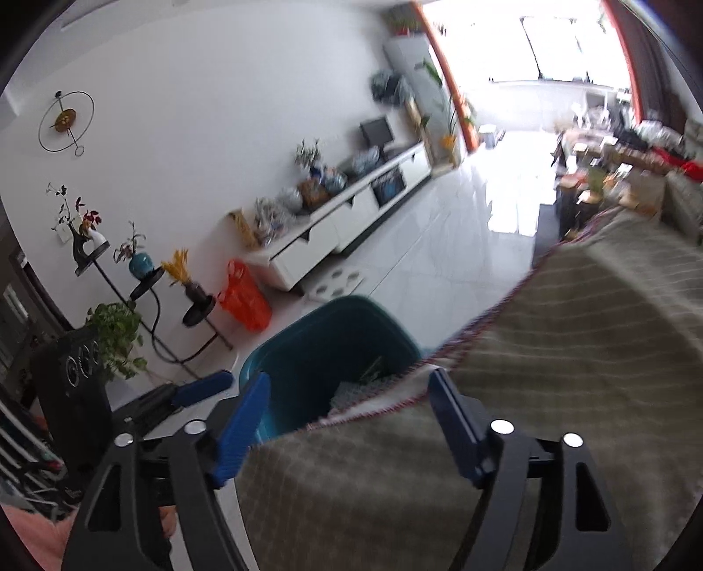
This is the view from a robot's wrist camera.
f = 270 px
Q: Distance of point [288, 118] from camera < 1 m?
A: No.
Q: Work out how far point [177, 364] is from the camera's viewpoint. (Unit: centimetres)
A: Roughly 138.5 cm.
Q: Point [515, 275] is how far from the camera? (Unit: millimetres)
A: Roughly 1162 mm.
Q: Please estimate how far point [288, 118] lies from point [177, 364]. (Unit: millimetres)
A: Roughly 1860 mm.
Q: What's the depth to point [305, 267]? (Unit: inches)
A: Roughly 63.3 in.
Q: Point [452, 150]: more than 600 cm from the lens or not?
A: No.
